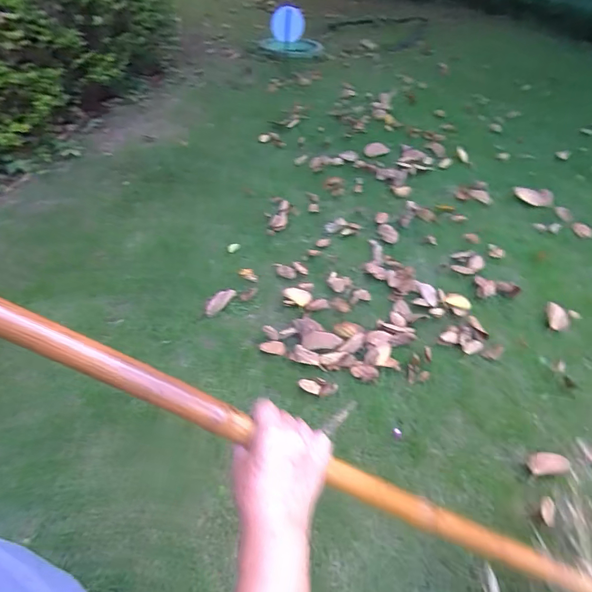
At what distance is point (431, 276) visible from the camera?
1878mm

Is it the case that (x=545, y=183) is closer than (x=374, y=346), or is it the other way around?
(x=374, y=346)

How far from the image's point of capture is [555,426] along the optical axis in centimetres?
137.0

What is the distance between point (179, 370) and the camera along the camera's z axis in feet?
5.094

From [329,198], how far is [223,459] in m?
1.511

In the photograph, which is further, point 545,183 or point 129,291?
point 545,183

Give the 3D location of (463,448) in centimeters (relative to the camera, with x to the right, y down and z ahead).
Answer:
(53.3, 48.6, 133.9)

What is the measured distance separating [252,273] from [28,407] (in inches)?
37.75

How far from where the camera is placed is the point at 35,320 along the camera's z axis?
1.100ft

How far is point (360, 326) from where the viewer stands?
1.621 m

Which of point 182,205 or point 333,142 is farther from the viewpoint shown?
point 333,142

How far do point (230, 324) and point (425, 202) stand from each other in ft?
4.189

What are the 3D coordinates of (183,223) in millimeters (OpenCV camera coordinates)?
(-589, -380, 2189)

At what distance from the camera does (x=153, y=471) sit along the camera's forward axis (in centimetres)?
129.9

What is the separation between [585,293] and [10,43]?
3045 mm

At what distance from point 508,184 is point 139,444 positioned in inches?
95.34

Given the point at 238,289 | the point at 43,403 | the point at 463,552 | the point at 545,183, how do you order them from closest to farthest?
the point at 463,552, the point at 43,403, the point at 238,289, the point at 545,183

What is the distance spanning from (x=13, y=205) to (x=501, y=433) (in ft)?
8.493

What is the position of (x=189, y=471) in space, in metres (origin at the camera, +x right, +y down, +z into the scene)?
(-0.325, 0.536, 1.286)

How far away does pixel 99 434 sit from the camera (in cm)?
138.5

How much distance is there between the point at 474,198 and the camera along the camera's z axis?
2273 millimetres

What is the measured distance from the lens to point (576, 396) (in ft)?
4.794

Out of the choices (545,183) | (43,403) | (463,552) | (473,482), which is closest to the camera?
(463,552)
